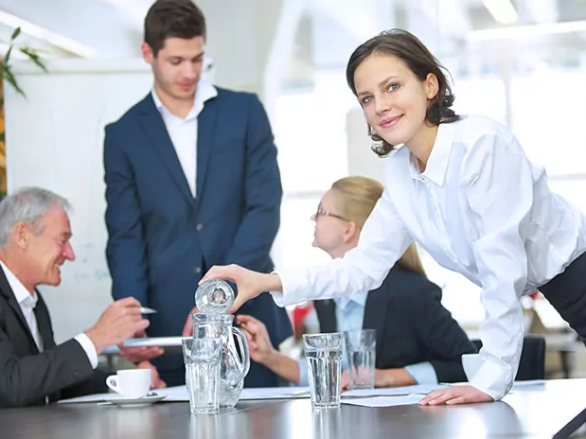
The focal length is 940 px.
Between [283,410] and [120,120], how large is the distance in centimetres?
163

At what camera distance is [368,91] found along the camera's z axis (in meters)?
1.86

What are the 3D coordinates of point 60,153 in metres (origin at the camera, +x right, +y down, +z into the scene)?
(-0.99, -0.28, 4.01)

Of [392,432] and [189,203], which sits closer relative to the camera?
[392,432]

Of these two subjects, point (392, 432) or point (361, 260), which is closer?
point (392, 432)

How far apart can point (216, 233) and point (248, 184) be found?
7.6 inches

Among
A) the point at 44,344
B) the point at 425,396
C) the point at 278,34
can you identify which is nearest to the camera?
the point at 425,396

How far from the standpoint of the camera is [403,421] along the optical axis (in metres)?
1.44

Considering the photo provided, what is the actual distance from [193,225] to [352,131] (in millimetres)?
4629

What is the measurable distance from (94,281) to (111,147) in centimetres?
105

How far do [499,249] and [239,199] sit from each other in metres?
1.44

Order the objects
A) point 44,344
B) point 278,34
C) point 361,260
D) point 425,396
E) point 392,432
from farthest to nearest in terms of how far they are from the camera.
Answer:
point 278,34
point 44,344
point 361,260
point 425,396
point 392,432

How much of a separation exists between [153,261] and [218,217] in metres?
0.24

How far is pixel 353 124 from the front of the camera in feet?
24.6

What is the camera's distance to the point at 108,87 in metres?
4.07

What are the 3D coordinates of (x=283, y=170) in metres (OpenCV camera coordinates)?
(-0.08, -0.40, 7.69)

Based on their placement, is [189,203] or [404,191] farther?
[189,203]

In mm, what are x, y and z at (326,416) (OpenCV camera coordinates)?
(54, 324, 1551)

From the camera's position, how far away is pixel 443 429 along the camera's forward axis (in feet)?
4.31

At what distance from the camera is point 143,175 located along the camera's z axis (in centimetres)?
298

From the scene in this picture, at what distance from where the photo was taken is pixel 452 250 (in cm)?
188

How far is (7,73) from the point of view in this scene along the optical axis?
3.76 m

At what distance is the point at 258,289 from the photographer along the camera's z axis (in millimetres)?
1896
